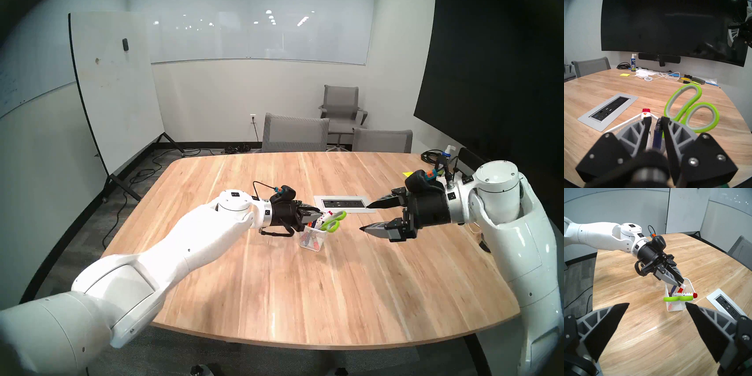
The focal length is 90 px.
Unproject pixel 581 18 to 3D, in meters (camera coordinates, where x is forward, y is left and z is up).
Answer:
(1.126, 1.309, 1.288)

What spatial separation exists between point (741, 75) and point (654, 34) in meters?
1.06

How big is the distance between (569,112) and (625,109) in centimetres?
22.8

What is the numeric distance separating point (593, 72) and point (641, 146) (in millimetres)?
1073

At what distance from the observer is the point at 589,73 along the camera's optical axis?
32.22 inches

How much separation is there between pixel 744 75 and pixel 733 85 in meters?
0.17

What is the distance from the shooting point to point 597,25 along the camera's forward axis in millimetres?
1114

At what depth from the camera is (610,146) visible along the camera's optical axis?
0.06 meters

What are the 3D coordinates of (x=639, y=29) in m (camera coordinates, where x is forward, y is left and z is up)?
(0.911, 0.198, 0.681)

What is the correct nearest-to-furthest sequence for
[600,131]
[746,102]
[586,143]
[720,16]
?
[586,143] → [600,131] → [720,16] → [746,102]

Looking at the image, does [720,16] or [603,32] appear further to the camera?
[603,32]

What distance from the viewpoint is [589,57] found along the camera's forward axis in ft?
4.49

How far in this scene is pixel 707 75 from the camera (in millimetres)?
1017

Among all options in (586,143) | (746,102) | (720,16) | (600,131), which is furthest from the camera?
(746,102)

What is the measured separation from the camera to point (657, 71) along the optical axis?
3.729 ft

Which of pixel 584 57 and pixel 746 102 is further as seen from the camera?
pixel 584 57

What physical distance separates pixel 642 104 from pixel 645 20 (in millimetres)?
921

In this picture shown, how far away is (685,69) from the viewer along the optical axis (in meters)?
1.06

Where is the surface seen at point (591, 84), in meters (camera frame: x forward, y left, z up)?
(0.572, 0.447, 0.064)

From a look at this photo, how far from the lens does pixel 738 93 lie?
3.220 ft

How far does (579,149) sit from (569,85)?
564 mm

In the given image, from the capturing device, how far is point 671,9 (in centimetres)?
75.2
